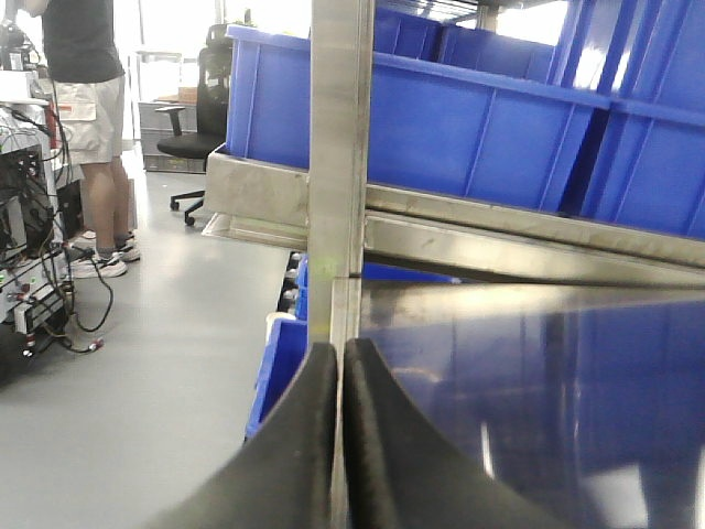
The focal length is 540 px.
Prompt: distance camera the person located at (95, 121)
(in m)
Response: about 2.305m

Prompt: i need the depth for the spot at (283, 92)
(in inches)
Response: about 26.6in

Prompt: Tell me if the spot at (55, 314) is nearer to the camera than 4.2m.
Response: yep

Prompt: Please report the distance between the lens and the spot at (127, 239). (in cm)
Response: about 286.5cm

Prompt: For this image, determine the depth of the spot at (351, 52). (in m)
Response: about 0.559m

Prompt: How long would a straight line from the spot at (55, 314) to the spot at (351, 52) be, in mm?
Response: about 1768mm

